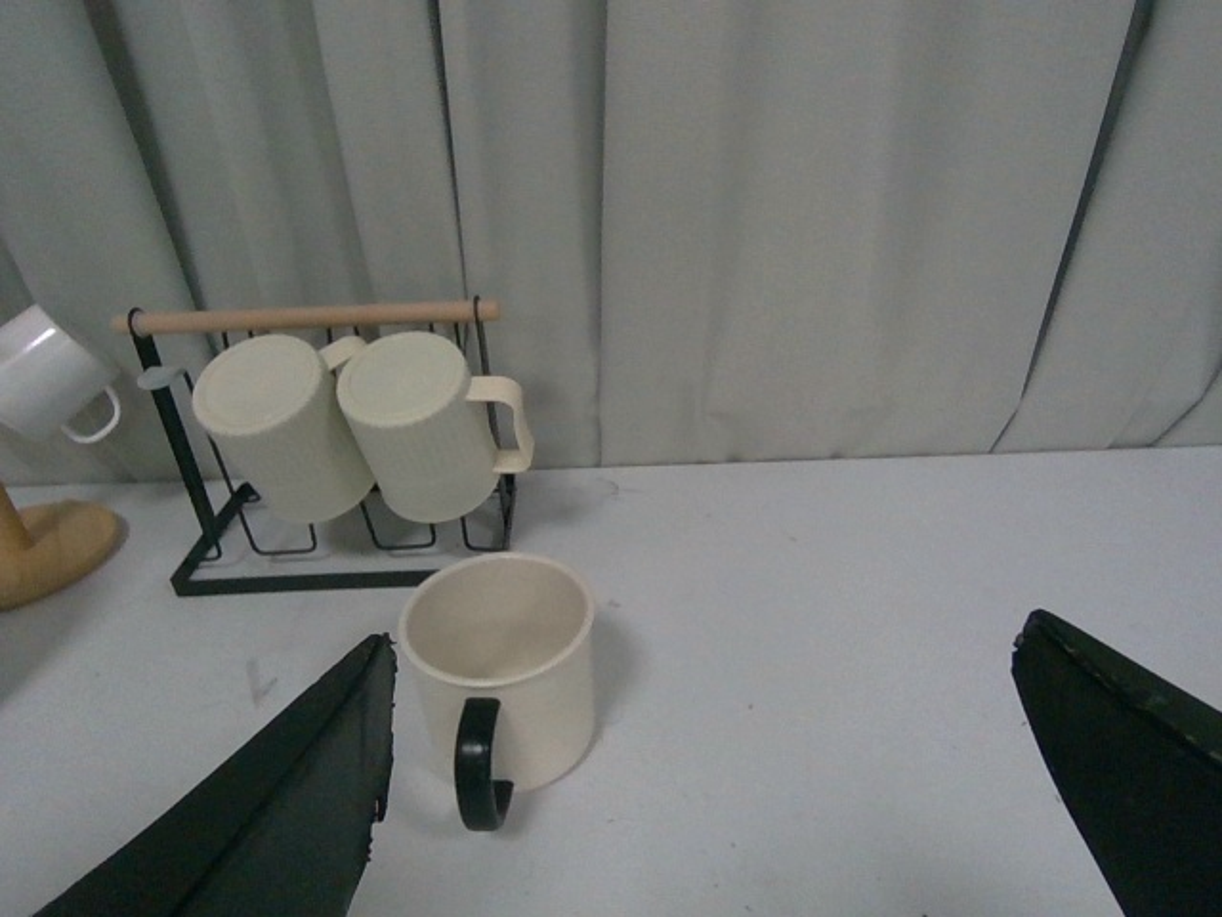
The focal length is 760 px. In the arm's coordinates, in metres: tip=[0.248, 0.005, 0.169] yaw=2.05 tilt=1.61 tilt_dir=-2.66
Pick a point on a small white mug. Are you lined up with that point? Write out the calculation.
Small white mug: pixel (413, 402)
Spot straight below the gripper: below the picture
Gap right in the picture ≈ -0.123 m
Gap up in the picture ≈ 0.313 m
Picture right, in the arm's axes = (cos(yaw), sin(yaw)) = (cos(2.05), sin(2.05)) = (-0.461, 0.887)
Picture up, in the arm's axes = (-sin(yaw), cos(yaw)) = (-0.887, -0.461)
Move = gap right · picture right + gap up · picture up = -0.123 · (-0.461, 0.887) + 0.313 · (-0.887, -0.461) = (-0.221, -0.253) m
New position = tip + move = (0.248, 0.005) + (-0.221, -0.253) = (0.027, -0.248) m
Length of the move = √((-0.221)² + (-0.253)²) = 0.336 m
Lined up (within 0.02 m)? 0.336 ≥ 0.02, so no
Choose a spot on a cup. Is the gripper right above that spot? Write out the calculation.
Cup: pixel (493, 631)
Spot straight below the gripper: below the picture
Gap right in the picture ≈ -0.084 m
Gap up in the picture ≈ 0.260 m
Picture right, in the arm's axes = (cos(yaw), sin(yaw)) = (cos(2.05), sin(2.05)) = (-0.461, 0.887)
Picture up, in the arm's axes = (-sin(yaw), cos(yaw)) = (-0.887, -0.461)
Move = gap right · picture right + gap up · picture up = -0.084 · (-0.461, 0.887) + 0.260 · (-0.887, -0.461) = (-0.192, -0.194) m
New position = tip + move = (0.248, 0.005) + (-0.192, -0.194) = (0.056, -0.189) m
Length of the move = √((-0.192)² + (-0.194)²) = 0.273 m
Lined up (within 0.02 m)? 0.273 ≥ 0.02, so no
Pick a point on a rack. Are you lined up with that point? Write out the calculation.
Rack: pixel (464, 316)
Spot straight below the gripper: below the picture
Gap right in the picture ≈ -0.107 m
Gap up in the picture ≈ 0.396 m
Picture right, in the arm's axes = (cos(yaw), sin(yaw)) = (cos(2.05), sin(2.05)) = (-0.461, 0.887)
Picture up, in the arm's axes = (-sin(yaw), cos(yaw)) = (-0.887, -0.461)
Move = gap right · picture right + gap up · picture up = -0.107 · (-0.461, 0.887) + 0.396 · (-0.887, -0.461) = (-0.302, -0.277) m
New position = tip + move = (0.248, 0.005) + (-0.302, -0.277) = (-0.054, -0.272) m
Length of the move = √((-0.302)² + (-0.277)²) = 0.410 m
Lined up (within 0.02 m)? 0.410 ≥ 0.02, so no
